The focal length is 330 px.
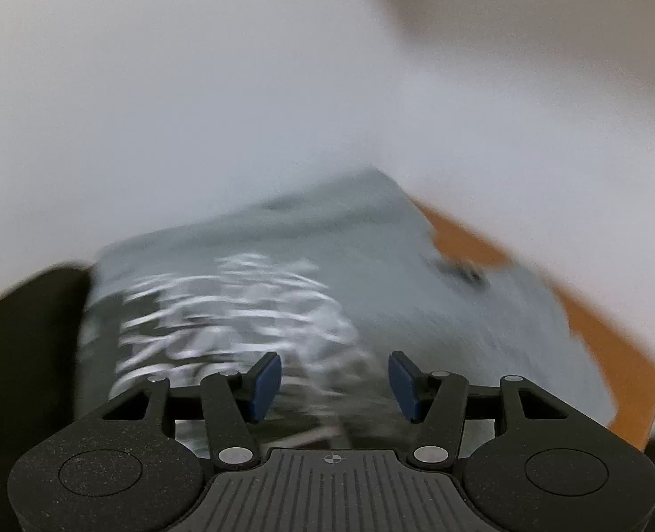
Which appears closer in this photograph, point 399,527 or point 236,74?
point 399,527

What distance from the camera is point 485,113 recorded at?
0.273 m

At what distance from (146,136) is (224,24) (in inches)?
5.32

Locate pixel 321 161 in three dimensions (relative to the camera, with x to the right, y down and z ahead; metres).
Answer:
(-0.008, -0.122, 0.376)

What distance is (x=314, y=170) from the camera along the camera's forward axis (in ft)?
1.234

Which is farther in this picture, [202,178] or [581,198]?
[202,178]

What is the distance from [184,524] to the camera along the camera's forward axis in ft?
0.120

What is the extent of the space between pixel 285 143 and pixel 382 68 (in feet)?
0.500

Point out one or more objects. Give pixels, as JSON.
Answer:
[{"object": "blurry grey shirt", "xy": [372, 249]}]

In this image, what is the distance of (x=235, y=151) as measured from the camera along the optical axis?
0.324 m

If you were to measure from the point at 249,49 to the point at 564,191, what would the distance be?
0.327 metres

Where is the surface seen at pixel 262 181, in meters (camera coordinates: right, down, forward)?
(-0.071, -0.093, 0.353)

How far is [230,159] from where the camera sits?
32.5 cm

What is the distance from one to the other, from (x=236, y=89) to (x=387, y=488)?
34.4 cm

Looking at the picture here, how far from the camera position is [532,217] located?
269mm

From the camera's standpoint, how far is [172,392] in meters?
0.078

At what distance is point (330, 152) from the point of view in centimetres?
37.6
